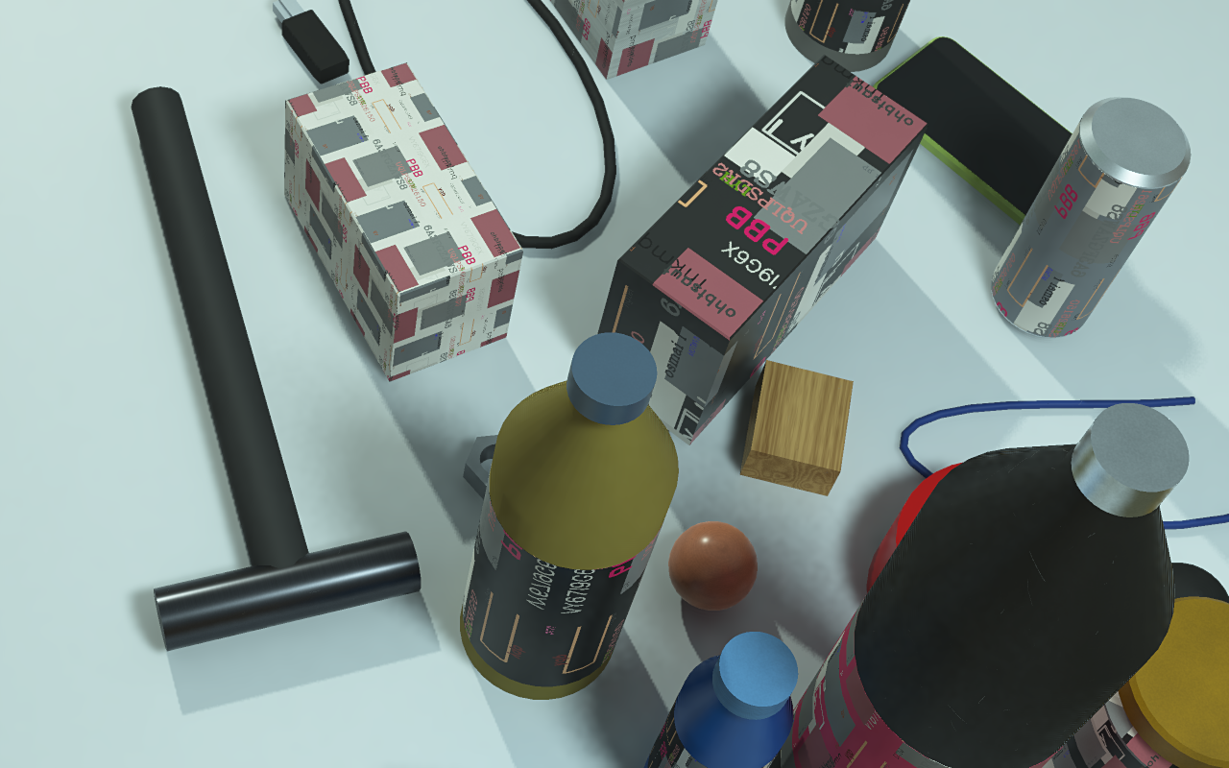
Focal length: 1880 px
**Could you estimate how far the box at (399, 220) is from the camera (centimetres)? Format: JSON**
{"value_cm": 84.2}

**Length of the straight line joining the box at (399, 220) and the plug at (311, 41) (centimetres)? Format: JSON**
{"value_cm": 17.4}

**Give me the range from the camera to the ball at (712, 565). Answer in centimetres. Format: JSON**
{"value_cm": 81.7}

